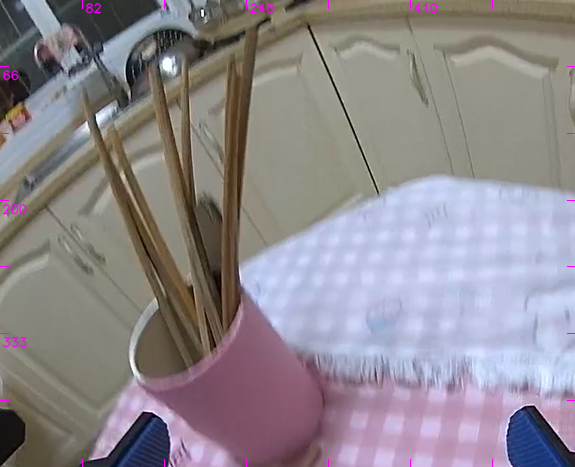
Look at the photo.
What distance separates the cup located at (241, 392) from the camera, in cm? 21.8 centimeters
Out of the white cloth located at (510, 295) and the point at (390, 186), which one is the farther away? the point at (390, 186)
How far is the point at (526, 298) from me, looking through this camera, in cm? 26.1 centimeters
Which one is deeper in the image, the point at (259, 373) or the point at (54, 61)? the point at (54, 61)
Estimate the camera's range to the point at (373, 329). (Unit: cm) 30.4 centimeters
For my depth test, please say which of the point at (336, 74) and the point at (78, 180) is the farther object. the point at (336, 74)
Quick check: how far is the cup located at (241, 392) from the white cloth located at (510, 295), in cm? 19.3 centimeters
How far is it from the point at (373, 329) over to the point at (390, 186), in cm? 117.5 centimeters
